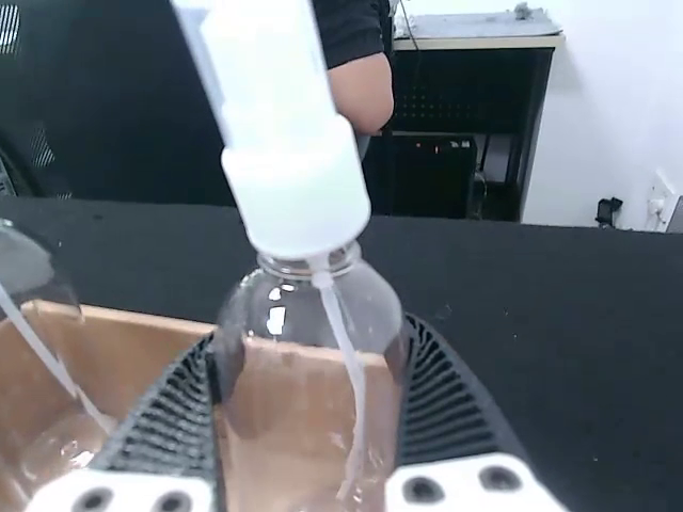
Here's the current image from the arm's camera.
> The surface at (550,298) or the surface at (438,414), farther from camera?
the surface at (550,298)
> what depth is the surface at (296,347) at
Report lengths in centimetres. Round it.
around 10 cm
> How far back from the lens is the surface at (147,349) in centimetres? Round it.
around 17 cm
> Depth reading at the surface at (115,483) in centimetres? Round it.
around 8 cm
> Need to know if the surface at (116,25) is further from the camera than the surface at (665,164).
no
